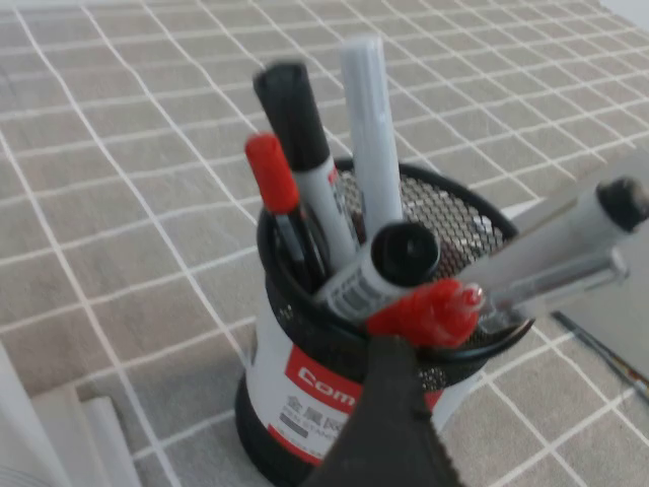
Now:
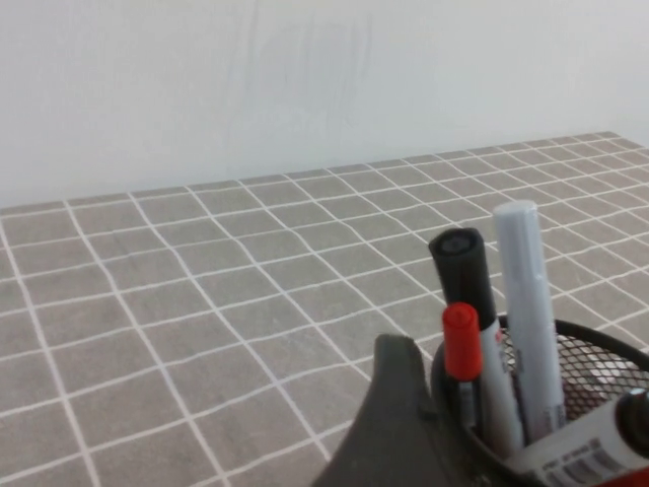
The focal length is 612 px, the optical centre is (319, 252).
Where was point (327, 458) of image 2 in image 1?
[195, 290]
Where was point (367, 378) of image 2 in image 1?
[251, 220]
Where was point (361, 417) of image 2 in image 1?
on the gripper
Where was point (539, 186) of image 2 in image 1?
[471, 32]
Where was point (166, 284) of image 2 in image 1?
[47, 111]
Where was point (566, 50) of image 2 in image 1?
out of view
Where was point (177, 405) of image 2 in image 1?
[45, 234]
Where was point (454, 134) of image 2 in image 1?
out of view
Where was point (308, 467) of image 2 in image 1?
[174, 298]
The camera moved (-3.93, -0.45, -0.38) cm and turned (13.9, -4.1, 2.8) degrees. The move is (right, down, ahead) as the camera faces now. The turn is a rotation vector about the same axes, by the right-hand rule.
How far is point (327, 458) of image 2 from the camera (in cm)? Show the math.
Same point in image 1: (195, 290)
Lens distortion: small
Without the rotation = (195, 290) rotated by (-13.9, 4.1, -2.8) degrees = (241, 448)
Shift in x = 241 - 327 = -86 px
Pixels from centre = 241 - 319 = -78 px
Depth = (focal length × move right - pixels from centre × move ahead) / shift = (612 × (-3.93) - (-78) × (-0.38)) / (-86) = (-2405.16 - 29.64) / (-86) = -2434.8 / (-86) = 28.3 cm
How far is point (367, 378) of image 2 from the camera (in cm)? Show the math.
Same point in image 1: (251, 220)
Lens distortion: small
Without the rotation = (251, 220) rotated by (-13.9, 4.1, -2.8) degrees = (297, 372)
Shift in x = 297 - 367 = -70 px
Pixels from centre = 297 - 319 = -22 px
Depth = (focal length × move right - pixels from centre × move ahead) / shift = (612 × (-3.93) - (-22) × (-0.38)) / (-70) = (-2405.16 - 8.36) / (-70) = -2413.52 / (-70) = 34.5 cm
